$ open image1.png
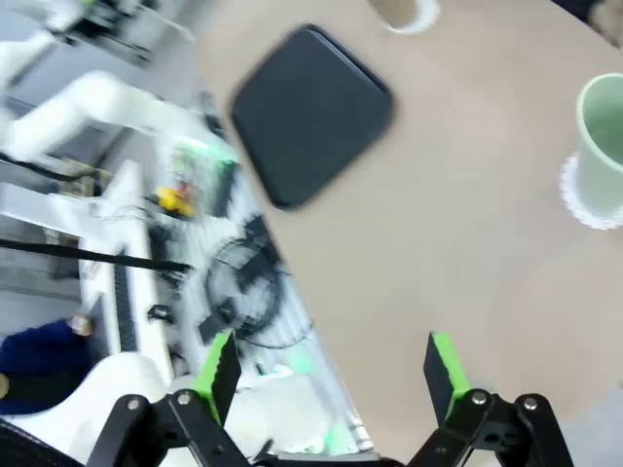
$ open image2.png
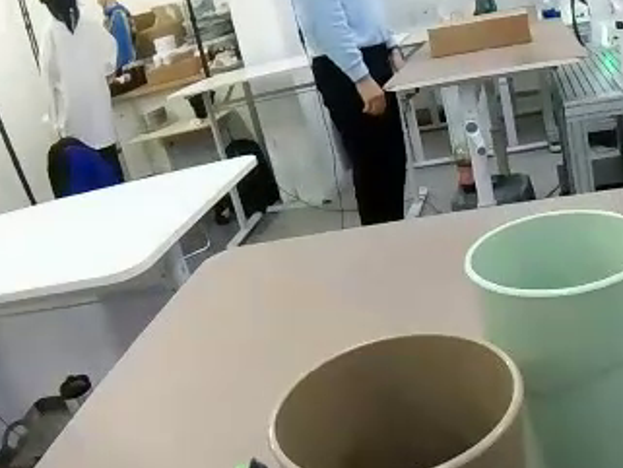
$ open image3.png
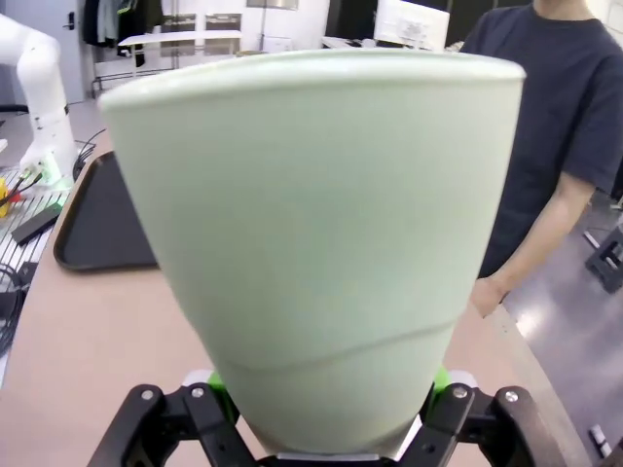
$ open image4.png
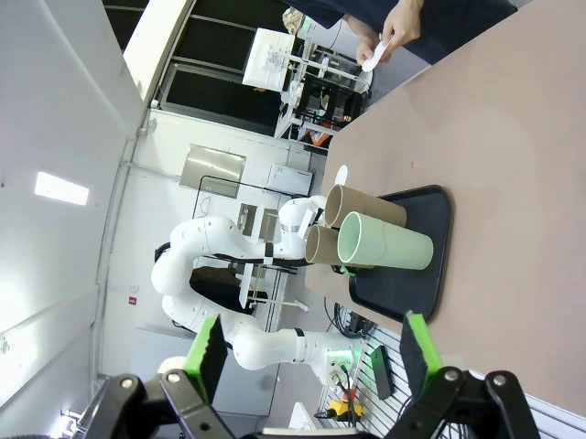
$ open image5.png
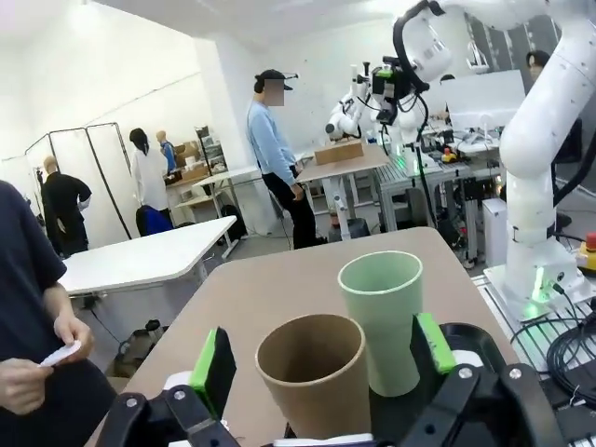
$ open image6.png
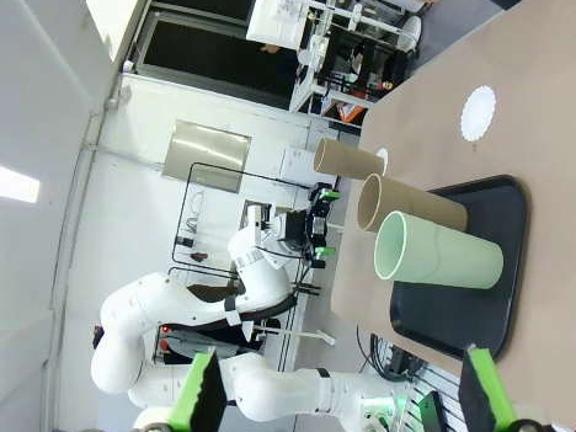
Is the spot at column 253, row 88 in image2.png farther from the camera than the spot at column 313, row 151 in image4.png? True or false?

false

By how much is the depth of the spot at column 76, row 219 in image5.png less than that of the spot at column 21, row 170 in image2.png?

206.9 cm

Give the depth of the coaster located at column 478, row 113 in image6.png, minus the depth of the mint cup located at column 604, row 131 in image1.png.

41.7 cm

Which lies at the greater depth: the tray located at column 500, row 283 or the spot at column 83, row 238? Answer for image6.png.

the spot at column 83, row 238

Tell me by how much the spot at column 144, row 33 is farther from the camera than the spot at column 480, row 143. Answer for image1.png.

277.9 cm

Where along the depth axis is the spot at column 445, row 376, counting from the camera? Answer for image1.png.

10.5 cm

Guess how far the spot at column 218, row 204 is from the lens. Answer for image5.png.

420.4 cm

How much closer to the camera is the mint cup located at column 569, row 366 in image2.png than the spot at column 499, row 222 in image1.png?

8.6 cm

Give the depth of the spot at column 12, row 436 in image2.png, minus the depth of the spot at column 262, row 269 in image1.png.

79.3 cm

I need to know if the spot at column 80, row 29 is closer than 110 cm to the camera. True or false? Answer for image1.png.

false

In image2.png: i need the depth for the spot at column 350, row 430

26.3 cm

